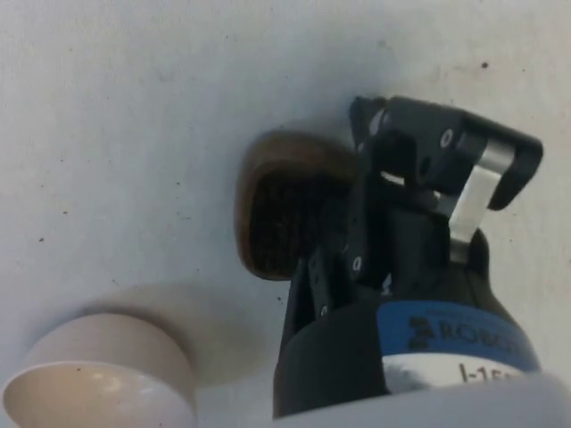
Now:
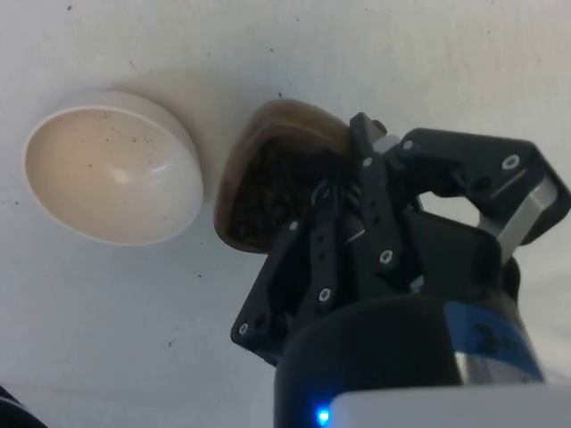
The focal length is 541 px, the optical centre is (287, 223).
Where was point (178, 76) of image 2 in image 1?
[166, 290]
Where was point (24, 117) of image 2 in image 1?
[4, 328]
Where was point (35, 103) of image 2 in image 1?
[13, 318]
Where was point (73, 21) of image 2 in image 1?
[46, 251]
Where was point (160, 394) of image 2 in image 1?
out of view
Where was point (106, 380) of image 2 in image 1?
out of view
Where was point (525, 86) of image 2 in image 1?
[556, 286]
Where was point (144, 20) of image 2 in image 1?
[124, 247]
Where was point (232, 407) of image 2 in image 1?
out of view
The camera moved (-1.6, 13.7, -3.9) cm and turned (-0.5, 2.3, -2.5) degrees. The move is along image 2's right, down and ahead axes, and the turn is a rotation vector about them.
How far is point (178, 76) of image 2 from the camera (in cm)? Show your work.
In image 1: (166, 290)
Lens distortion: small
Corrected for the turn = (166, 290) rotated by (0.5, -2.3, 2.5) degrees = (140, 280)
Parallax in y = 280 - 76 = 204 px
Pixels from centre = 280 - 223 = 57 px
Depth = (focal length · move down - pixels from centre · move ahead) / parallax = (541 · 13.7 - 57 · (-3.9)) / 204 = (7411.7 - (-222.3)) / 204 = 7634 / 204 = 37.4 cm
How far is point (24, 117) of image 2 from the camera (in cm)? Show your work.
In image 1: (4, 328)
Lens distortion: small
Corrected for the turn = (4, 328) rotated by (0.5, -2.3, 2.5) degrees = (-28, 312)
Parallax in y = 312 - 117 = 195 px
Pixels from centre = 312 - 223 = 89 px
Depth = (focal length · move down - pixels from centre · move ahead) / parallax = (541 · 13.7 - 89 · (-3.9)) / 195 = (7411.7 - (-347.1)) / 195 = 7758.8 / 195 = 39.8 cm
